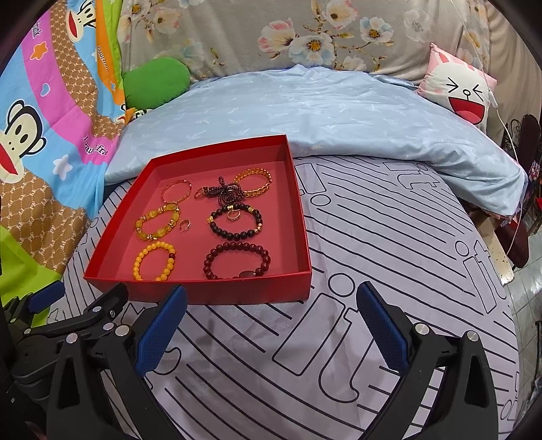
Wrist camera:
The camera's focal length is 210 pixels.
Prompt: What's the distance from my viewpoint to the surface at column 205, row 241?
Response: ~9.3 inches.

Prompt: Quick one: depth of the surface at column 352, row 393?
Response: ~4.6 inches.

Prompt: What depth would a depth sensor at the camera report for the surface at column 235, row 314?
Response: ~7.0 inches.

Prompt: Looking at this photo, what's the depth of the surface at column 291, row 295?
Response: ~6.6 inches.

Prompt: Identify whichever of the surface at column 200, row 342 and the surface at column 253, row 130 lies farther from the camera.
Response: The surface at column 253, row 130.

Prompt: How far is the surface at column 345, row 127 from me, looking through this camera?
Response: ~13.4 inches.

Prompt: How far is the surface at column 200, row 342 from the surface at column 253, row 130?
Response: ~13.7 inches.

